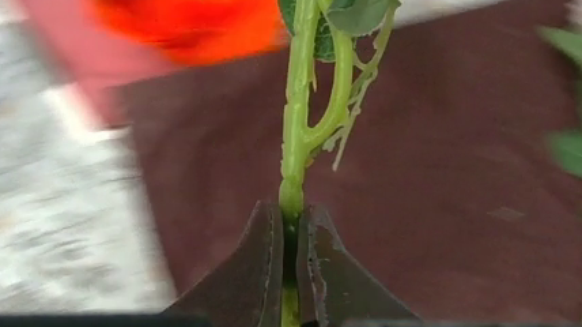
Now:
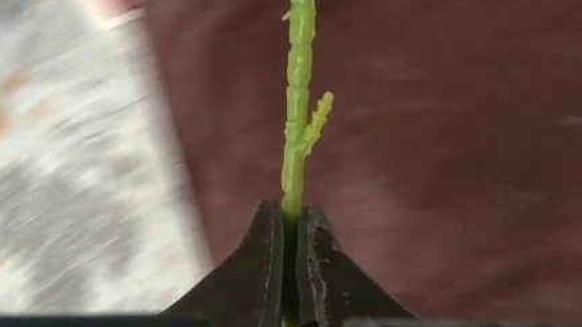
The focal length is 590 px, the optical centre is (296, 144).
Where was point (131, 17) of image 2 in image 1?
[107, 136]
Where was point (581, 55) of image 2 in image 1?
[509, 160]
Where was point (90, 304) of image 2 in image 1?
out of view
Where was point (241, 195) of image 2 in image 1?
hidden
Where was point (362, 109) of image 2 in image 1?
[329, 212]
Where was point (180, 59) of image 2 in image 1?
[166, 171]
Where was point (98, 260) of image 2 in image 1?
out of view
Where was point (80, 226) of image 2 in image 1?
out of view
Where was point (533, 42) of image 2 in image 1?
[469, 150]
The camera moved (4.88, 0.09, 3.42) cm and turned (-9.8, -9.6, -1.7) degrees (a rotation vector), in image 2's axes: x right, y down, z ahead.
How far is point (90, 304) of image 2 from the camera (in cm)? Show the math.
Match in image 1: out of view, so can't triangulate
Depth by eye ≈ 40.8 cm
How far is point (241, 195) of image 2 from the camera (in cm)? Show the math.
Match in image 1: hidden, so can't triangulate
Depth by eye ≈ 35.9 cm
